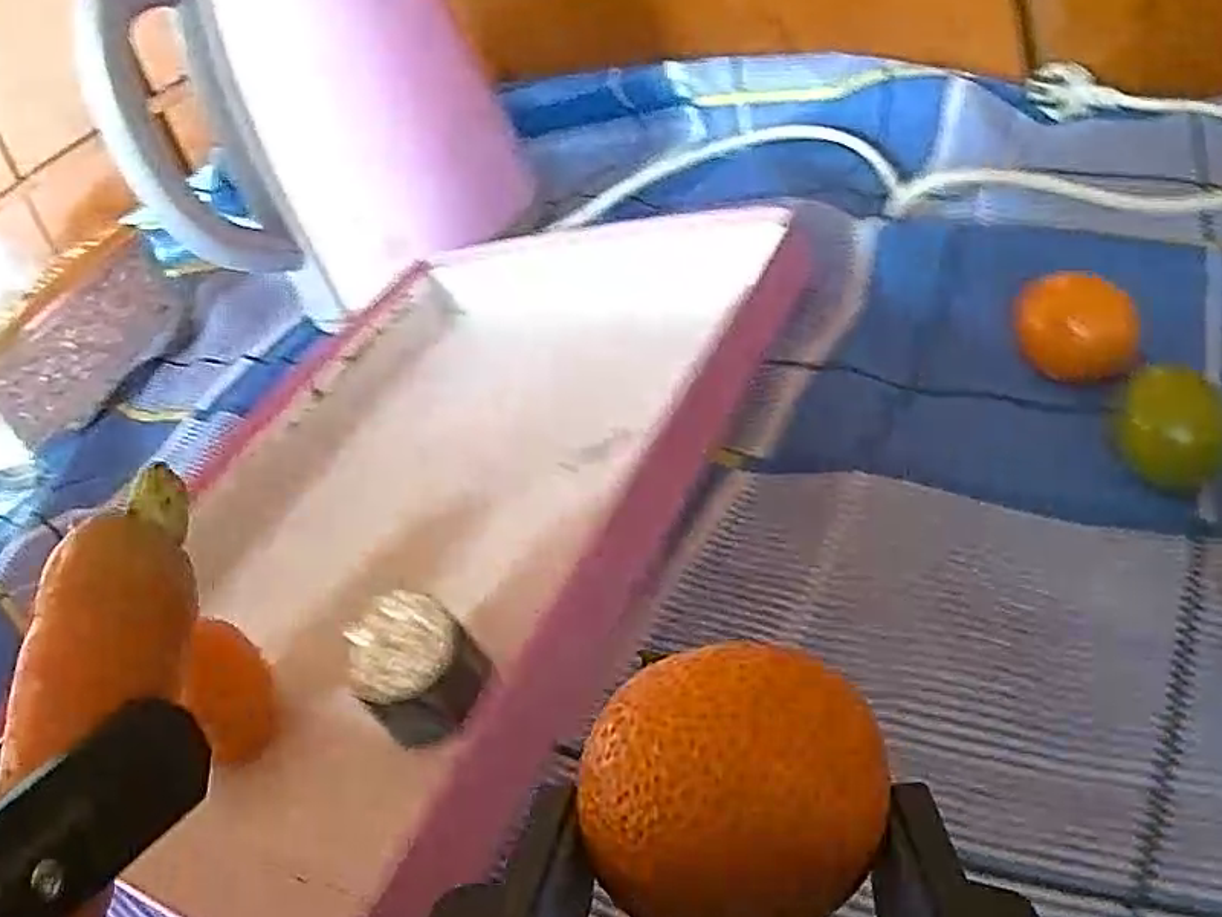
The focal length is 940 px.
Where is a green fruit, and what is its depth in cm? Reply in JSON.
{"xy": [1170, 417], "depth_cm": 22.1}
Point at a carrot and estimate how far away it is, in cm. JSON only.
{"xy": [118, 589], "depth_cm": 13.0}
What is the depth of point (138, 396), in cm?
51.6
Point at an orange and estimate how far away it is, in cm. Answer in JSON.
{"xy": [737, 783], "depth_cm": 10.1}
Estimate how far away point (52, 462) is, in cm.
47.9
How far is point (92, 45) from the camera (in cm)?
28.9
